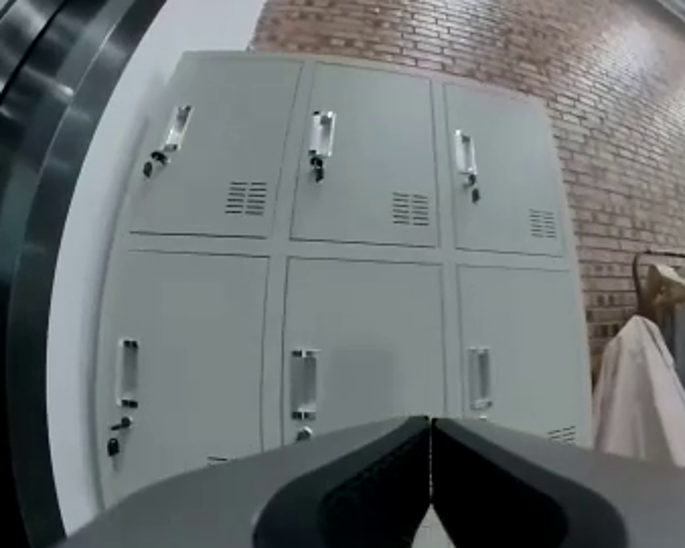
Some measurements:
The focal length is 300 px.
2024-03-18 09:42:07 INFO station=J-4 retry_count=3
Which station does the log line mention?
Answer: J-4
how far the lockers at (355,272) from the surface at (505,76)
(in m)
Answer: 1.385
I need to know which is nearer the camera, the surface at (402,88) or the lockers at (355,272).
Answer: lockers at (355,272)
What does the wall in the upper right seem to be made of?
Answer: It seems to be made of brick.
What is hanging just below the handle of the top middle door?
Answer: A key in the lock
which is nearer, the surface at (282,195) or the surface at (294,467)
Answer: surface at (294,467)
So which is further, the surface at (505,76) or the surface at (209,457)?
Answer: surface at (505,76)
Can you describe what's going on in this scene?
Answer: A gripper's dark fingers point toward a pale grey bank of lockers with six doors, several of which have keys hanging from their locks. A brick wall rises behind it, and some light-coloured fabric hangs off to the right. Along the left edge there is a white strip next to a dark, shiny surface.
